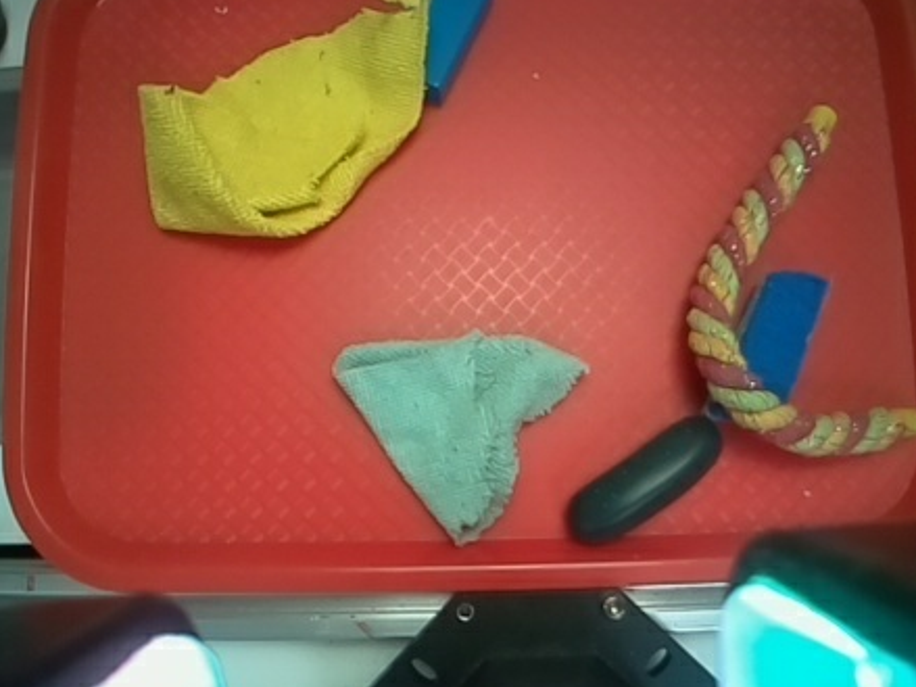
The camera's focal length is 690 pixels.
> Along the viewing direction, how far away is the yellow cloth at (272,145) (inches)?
11.3 in or so.
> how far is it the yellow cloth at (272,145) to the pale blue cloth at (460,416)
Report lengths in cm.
They're about 14.0 cm apart.
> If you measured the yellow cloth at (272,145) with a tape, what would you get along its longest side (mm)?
That's around 125 mm.
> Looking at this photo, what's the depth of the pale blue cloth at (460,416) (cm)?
Looks like 27.5 cm.
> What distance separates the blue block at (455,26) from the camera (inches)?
Estimated at 11.5 in.
